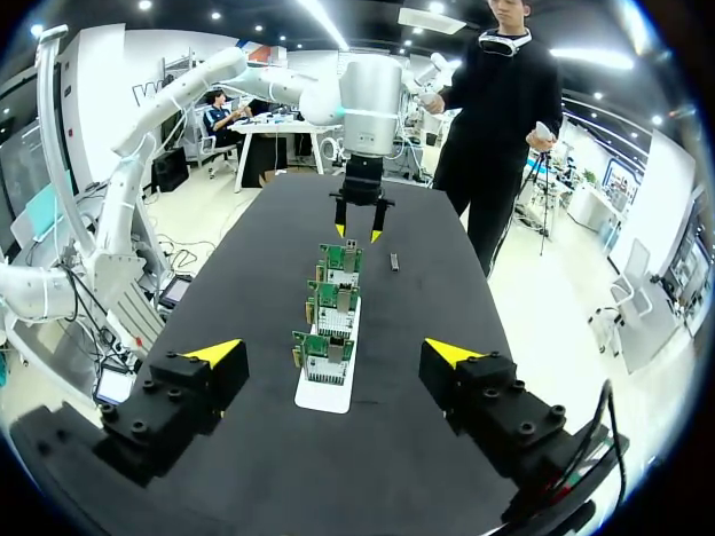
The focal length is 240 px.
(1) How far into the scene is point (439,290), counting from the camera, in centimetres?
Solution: About 50.1 centimetres.
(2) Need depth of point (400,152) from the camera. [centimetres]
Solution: About 244.5 centimetres.
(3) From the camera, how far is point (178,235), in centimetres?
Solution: About 175.9 centimetres.
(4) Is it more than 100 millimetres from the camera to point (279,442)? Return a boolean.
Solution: True
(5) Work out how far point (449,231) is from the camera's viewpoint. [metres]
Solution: About 0.670 metres.
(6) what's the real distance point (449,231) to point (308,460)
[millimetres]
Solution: About 651 millimetres.
